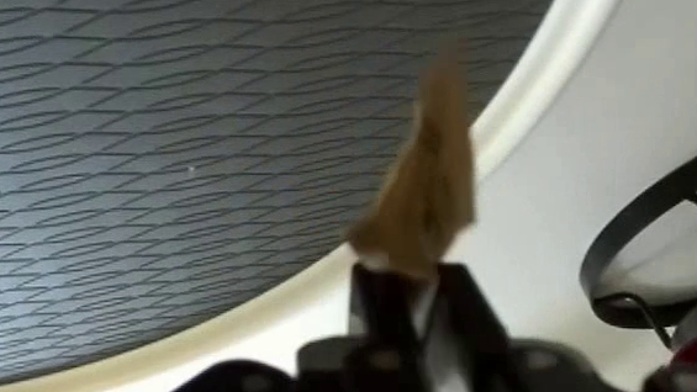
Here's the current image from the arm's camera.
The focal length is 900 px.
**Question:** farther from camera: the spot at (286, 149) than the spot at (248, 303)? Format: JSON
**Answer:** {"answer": false}

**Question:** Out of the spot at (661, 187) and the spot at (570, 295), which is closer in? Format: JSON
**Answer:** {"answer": "spot at (661, 187)"}

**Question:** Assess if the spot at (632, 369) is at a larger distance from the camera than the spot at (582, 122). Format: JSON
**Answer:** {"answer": true}

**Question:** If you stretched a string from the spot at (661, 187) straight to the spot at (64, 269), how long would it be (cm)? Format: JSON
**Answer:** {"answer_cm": 26.7}

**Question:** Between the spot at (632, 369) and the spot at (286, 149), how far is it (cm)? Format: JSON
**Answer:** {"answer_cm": 40.3}

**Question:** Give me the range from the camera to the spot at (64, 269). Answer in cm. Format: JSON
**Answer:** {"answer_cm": 32.9}

